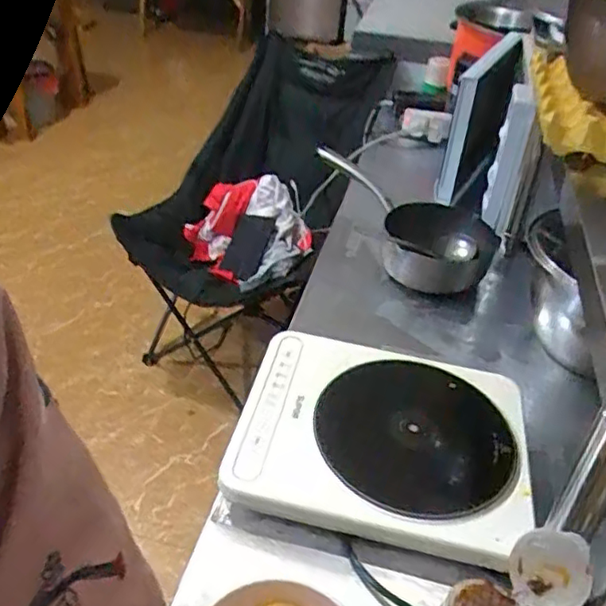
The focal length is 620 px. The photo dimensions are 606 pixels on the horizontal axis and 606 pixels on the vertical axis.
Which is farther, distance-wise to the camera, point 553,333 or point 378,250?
point 378,250

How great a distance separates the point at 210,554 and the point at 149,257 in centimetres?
112.4

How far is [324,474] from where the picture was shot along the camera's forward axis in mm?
617

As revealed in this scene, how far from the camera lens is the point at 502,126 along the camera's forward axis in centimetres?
99.7

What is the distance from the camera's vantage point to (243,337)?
1963mm

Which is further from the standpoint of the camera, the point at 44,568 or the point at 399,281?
the point at 399,281

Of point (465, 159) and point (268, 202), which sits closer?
point (465, 159)

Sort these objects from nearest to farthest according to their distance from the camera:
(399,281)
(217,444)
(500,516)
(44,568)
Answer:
(44,568), (500,516), (399,281), (217,444)

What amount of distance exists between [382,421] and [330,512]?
13.5cm

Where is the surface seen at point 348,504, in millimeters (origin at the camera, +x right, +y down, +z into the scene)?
(44, 192, 590)

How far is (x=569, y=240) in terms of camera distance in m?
0.772

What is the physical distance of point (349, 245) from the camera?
103.0 cm

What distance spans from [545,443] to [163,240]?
4.049 feet

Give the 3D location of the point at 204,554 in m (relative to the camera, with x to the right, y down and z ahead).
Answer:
(-0.095, 0.243, 0.599)

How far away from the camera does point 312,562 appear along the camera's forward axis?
585 millimetres

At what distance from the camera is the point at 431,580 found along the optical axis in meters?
0.573

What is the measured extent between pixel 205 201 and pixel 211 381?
514mm

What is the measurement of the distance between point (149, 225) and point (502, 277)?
103.2 cm

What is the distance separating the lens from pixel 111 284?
219.9cm

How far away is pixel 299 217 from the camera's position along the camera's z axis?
1681 mm

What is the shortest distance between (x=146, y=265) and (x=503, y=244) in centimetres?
92.3

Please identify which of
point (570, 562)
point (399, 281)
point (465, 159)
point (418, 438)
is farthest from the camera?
point (465, 159)

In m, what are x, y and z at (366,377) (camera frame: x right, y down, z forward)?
(0.075, 0.088, 0.731)
